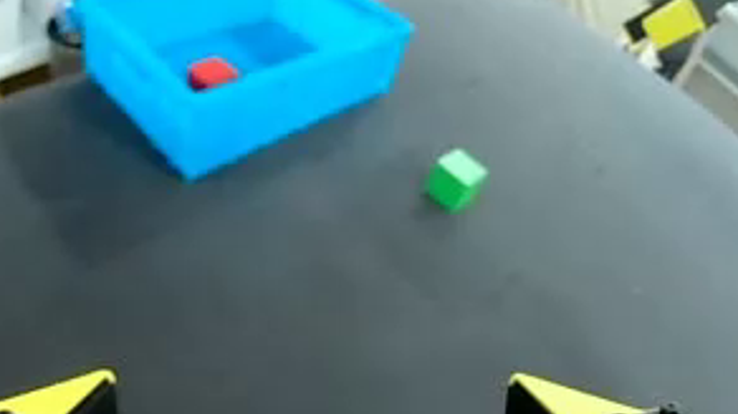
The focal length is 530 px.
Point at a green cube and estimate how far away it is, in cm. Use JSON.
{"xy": [458, 180], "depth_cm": 37.3}
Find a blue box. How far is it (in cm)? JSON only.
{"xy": [264, 104], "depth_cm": 36.1}
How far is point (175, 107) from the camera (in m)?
0.324
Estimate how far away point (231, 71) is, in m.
0.401
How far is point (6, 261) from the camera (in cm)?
27.9
